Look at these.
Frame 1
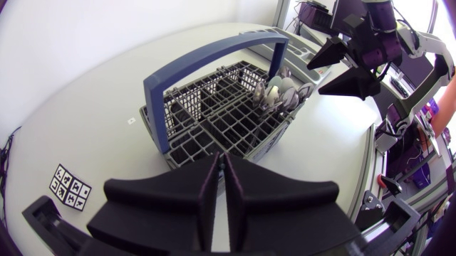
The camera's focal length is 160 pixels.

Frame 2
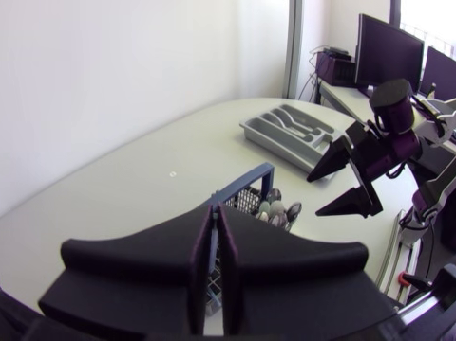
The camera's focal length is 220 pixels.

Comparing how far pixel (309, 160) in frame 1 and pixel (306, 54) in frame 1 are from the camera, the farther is pixel (306, 54) in frame 1.
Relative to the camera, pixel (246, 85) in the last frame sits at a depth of 114 cm.
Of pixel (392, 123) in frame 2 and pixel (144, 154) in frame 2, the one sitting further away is pixel (144, 154) in frame 2.
